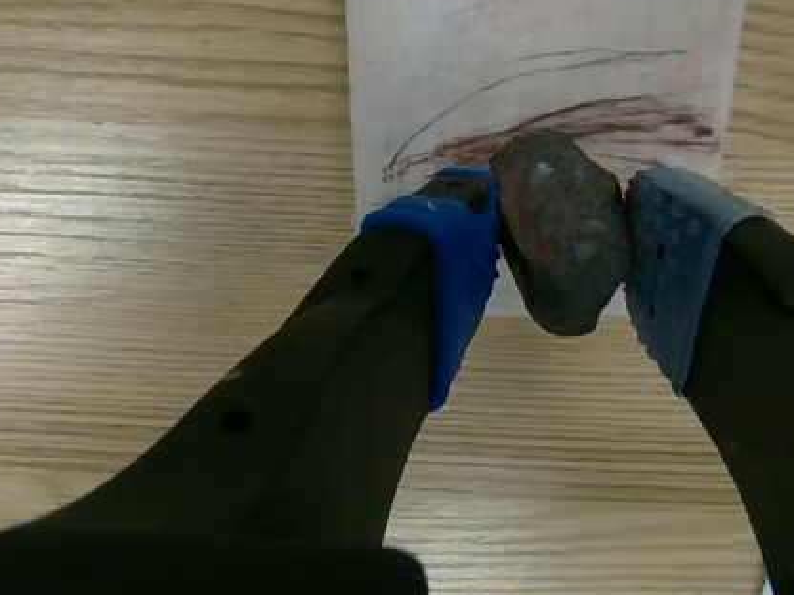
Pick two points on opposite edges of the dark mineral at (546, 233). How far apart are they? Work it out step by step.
Real size ≈ 2.1 cm
Opposite edges: (500, 241), (627, 222)
Size in the image = √((627 - 500)² + (241 - 222)²) = 128 px
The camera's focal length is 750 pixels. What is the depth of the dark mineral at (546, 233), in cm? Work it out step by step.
Distance = focal length × real size / size in the image = 750 × 2.1 / 128 = 12.3 cm
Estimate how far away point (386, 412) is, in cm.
9.5
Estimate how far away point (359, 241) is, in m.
0.10
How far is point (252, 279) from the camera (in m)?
0.14
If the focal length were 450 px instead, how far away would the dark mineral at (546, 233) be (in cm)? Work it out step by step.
Distance = focal length × real size / size in the image = 450 × 2.1 / 128 = 7.4 cm
